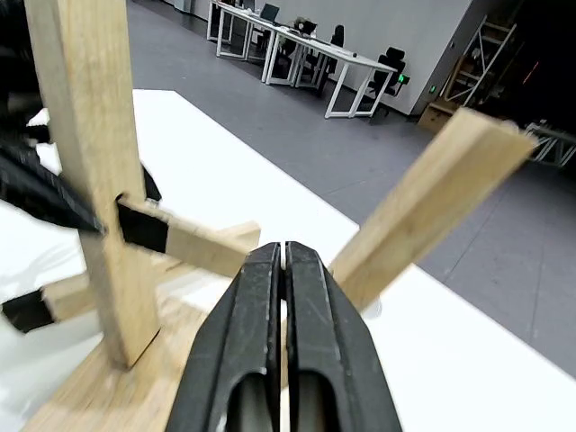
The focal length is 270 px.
What's the distance from my viewpoint to pixel (272,173)? Tell me briefly.
Around 52.2 centimeters.
What's the distance from my viewpoint to pixel (94,79)? Tell me briefly.
Around 10.9 centimeters.
Judge whether pixel (167,225) lies more than 7 centimeters away from the camera. Reply YES or NO.
YES
